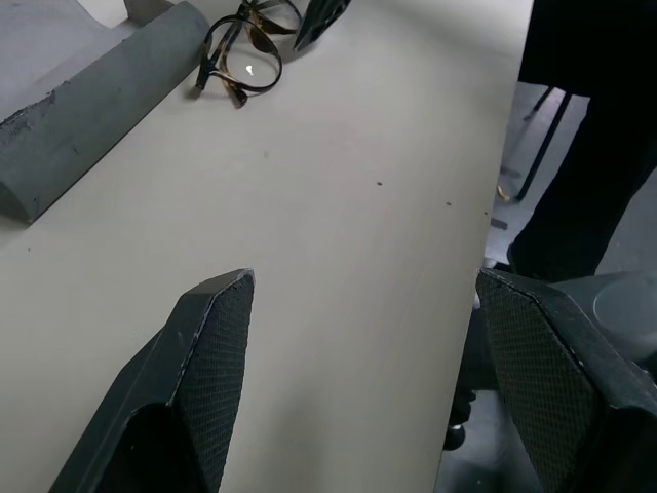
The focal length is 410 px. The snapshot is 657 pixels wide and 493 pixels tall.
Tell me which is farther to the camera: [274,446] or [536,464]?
[274,446]

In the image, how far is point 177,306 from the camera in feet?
0.246

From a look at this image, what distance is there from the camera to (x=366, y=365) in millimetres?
149

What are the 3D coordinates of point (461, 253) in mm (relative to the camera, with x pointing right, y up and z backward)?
(61, -3, -185)

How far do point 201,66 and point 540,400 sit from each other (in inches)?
9.52

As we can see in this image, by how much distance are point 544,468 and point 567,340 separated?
0.024 metres

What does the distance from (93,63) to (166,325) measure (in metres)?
0.176

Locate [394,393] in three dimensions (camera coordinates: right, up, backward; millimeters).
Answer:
(24, -52, -144)

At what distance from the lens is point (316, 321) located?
15.7cm

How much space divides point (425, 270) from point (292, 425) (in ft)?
0.280

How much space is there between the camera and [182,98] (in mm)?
232

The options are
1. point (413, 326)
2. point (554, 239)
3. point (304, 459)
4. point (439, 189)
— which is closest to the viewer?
point (304, 459)

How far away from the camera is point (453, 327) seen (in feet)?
0.533

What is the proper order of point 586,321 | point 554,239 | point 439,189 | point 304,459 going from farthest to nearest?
1. point 554,239
2. point 439,189
3. point 304,459
4. point 586,321

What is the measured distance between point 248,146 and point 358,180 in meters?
0.061

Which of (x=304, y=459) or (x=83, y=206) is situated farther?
(x=83, y=206)

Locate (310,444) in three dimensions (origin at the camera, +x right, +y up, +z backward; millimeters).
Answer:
(-6, -64, -130)

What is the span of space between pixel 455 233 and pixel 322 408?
0.103m

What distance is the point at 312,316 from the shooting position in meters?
0.158

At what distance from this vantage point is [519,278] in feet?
0.300

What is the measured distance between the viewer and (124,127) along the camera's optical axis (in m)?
0.207

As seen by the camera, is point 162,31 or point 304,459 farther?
point 162,31

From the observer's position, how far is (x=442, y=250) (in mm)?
185
